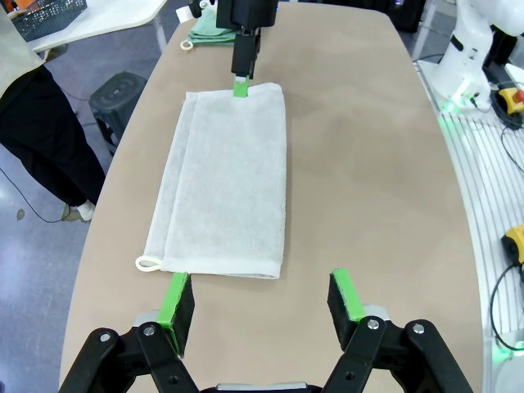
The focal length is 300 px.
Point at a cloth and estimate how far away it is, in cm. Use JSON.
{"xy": [219, 221], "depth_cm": 40.5}
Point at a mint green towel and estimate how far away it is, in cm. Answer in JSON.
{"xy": [205, 33], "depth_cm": 62.3}
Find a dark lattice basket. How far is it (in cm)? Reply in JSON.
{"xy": [47, 16], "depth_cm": 78.1}
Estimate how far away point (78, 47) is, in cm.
225.0
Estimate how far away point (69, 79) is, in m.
2.00
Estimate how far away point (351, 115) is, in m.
0.50
